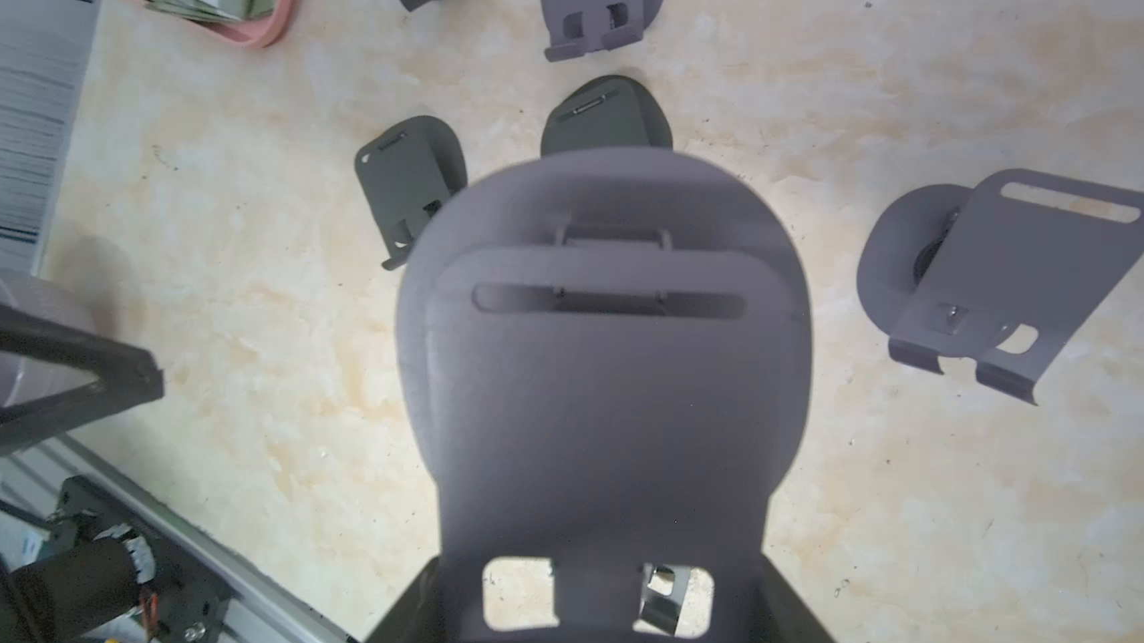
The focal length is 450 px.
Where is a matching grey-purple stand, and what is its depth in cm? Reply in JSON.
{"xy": [1009, 285], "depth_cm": 18.0}
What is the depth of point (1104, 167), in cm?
21.9
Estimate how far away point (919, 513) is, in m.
0.242
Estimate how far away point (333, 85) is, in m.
0.339
